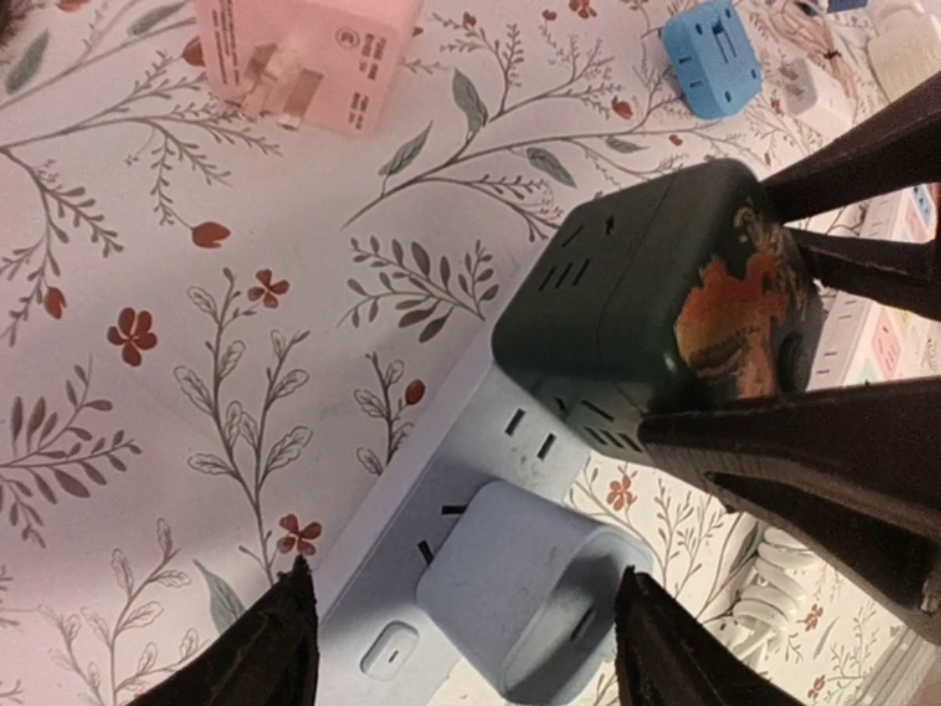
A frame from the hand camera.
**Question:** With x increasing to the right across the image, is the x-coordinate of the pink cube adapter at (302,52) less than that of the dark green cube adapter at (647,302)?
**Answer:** Yes.

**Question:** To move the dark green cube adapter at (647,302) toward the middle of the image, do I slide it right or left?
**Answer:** Left.

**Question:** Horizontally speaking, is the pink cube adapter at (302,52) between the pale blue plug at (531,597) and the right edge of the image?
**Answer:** No.

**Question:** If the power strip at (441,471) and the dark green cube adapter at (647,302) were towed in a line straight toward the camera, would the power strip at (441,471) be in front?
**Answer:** No.

